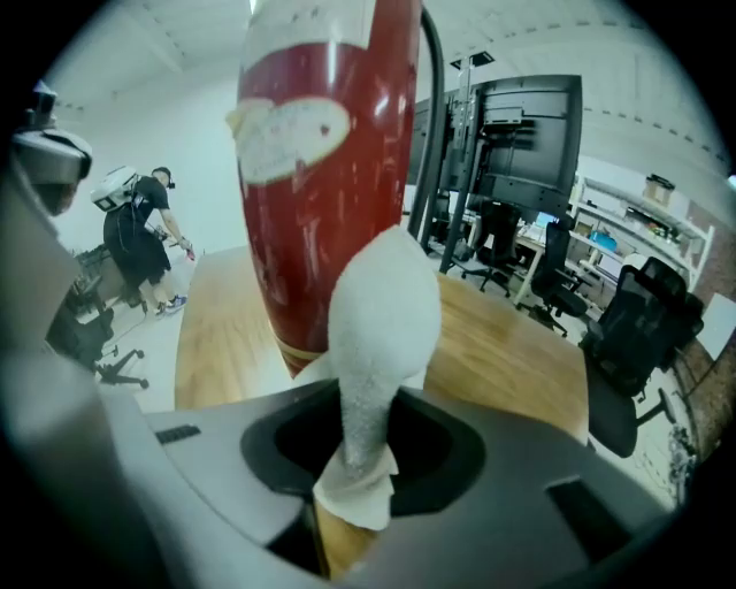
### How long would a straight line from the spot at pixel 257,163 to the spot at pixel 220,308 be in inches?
12.9in.

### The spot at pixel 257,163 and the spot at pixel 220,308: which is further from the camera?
The spot at pixel 220,308.

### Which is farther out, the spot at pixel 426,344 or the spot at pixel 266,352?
The spot at pixel 266,352.

